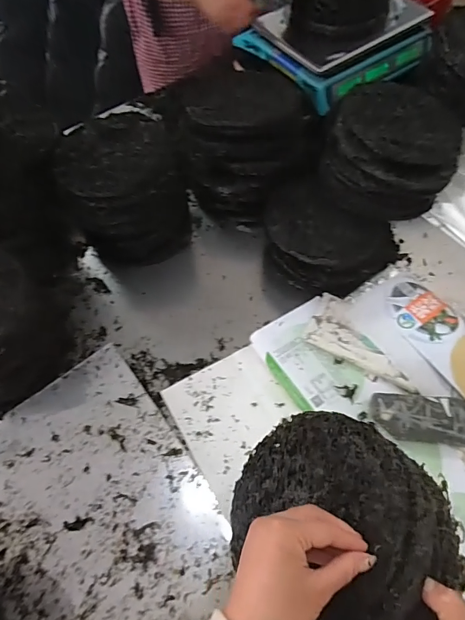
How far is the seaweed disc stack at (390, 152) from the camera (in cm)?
66.6
